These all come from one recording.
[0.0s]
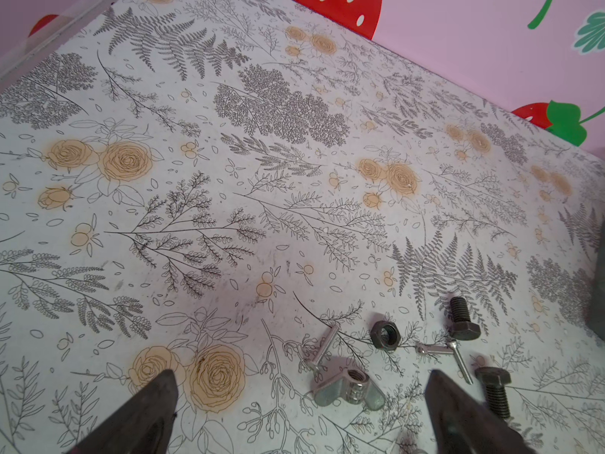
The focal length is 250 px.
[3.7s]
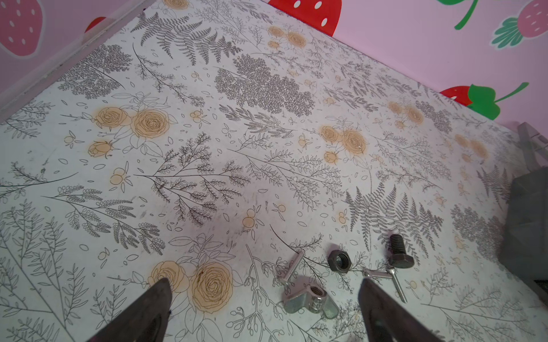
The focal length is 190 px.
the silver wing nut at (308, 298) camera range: 17.8 centimeters
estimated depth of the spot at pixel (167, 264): 17.6 centimeters
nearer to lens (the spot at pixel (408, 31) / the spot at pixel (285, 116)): the spot at pixel (285, 116)
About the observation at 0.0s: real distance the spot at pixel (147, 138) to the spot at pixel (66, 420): 20.4 centimeters
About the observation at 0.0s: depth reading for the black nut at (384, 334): 21.0 centimeters
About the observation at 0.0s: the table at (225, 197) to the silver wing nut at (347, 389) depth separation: 5.6 centimeters
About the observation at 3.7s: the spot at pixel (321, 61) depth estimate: 35.9 centimeters
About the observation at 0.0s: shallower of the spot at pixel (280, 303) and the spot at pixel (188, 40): the spot at pixel (280, 303)
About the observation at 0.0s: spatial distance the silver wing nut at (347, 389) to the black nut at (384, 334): 5.5 centimeters
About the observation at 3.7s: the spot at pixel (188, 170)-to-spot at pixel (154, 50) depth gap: 5.8 centimeters
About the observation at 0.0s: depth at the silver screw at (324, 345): 19.7 centimeters
